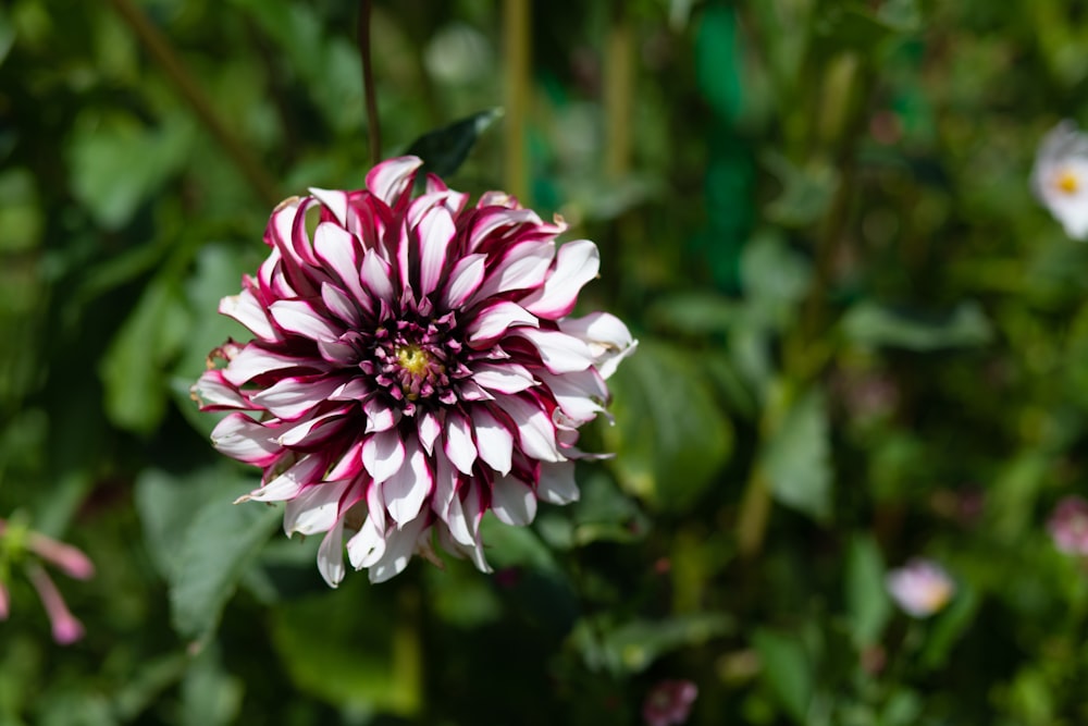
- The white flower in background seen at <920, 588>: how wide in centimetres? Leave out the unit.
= 3.0
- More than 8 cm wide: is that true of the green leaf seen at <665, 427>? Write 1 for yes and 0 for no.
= 0
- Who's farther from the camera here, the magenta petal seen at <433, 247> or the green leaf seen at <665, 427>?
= green leaf
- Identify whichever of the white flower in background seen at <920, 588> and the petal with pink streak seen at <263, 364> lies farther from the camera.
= white flower in background
